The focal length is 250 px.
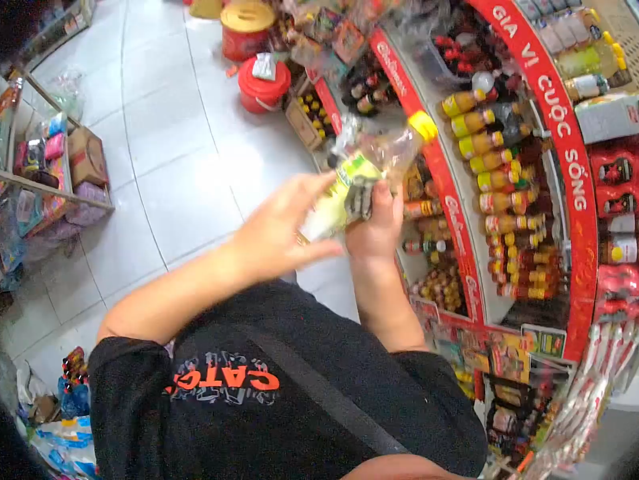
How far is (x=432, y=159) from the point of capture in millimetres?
613

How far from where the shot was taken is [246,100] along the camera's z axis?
3.745 feet

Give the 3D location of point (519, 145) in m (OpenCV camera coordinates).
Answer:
(0.560, -0.263, 0.480)

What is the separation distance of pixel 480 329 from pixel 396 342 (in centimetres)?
56.0

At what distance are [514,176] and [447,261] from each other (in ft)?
1.93

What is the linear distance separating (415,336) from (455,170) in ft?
1.54

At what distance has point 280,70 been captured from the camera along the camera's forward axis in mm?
1078

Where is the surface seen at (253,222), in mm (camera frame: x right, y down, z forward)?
(-68, -17, 247)

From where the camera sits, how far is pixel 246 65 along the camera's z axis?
3.401 ft

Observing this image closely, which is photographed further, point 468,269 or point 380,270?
point 468,269

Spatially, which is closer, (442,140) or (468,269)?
(442,140)

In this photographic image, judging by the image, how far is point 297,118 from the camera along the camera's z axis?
1169 mm

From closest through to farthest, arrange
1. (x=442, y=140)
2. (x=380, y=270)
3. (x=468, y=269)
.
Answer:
1. (x=380, y=270)
2. (x=442, y=140)
3. (x=468, y=269)

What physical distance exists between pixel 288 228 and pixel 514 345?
784mm

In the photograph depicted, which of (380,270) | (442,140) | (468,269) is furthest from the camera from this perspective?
(468,269)

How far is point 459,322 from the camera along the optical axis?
0.75 metres

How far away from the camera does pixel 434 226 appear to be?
3.162 feet

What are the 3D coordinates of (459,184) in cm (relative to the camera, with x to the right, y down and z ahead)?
(38.2, -15.0, 58.4)

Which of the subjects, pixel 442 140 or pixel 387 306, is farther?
pixel 442 140

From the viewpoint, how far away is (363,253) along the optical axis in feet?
0.95

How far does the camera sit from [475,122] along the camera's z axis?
19.45 inches

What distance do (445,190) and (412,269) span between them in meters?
0.46

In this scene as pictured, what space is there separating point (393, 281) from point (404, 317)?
0.07 meters
